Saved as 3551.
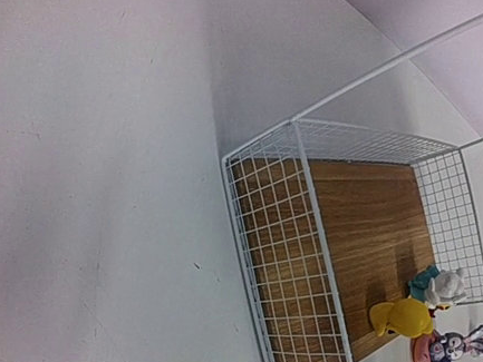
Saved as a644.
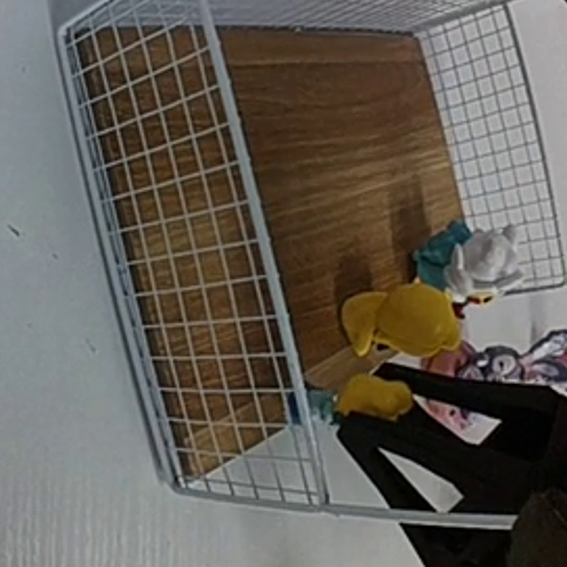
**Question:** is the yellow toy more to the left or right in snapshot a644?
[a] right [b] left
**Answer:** [a]

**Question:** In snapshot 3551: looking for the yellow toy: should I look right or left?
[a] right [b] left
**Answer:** [a]

